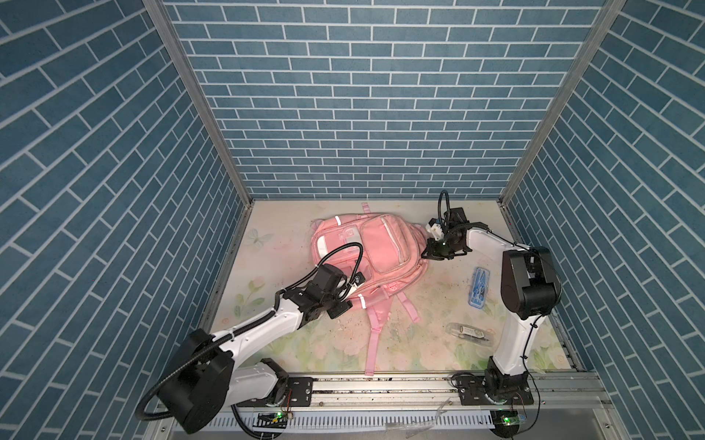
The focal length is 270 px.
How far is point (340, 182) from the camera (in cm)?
120.7
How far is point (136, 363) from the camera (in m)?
0.655
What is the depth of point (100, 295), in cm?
57.0
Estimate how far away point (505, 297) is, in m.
0.570
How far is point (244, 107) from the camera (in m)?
0.932
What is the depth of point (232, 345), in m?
0.449
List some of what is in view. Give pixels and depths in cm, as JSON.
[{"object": "clear plastic pencil case", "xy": [482, 337], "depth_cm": 83.7}]
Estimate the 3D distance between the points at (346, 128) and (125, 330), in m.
0.857
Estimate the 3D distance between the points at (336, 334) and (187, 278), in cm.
50.1
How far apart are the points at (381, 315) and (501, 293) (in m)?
0.410
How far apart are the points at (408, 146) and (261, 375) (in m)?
0.884
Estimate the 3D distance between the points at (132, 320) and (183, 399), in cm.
37.7
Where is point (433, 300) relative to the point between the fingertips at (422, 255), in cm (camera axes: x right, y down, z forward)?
2.6, 14.7, -5.7
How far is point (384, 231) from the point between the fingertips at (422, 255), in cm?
16.5
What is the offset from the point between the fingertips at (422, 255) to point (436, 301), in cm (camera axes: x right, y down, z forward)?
3.5, 15.0, -6.0
